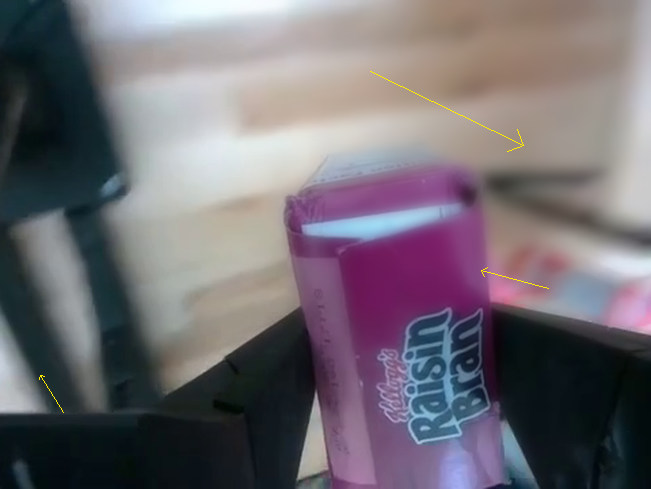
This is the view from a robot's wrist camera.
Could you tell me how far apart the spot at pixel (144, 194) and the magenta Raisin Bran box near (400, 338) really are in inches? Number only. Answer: 9.7
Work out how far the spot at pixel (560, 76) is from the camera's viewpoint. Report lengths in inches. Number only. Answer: 14.6
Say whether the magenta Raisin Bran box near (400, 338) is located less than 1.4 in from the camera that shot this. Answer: no
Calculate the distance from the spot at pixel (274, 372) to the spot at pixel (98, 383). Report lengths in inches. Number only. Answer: 10.6
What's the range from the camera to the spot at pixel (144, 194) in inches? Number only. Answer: 11.2
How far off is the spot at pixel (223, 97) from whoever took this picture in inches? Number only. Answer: 11.1
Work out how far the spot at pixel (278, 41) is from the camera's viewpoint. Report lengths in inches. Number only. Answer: 11.2
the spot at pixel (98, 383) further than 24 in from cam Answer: no
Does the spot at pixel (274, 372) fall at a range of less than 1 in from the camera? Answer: no
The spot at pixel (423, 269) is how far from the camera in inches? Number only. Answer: 3.0
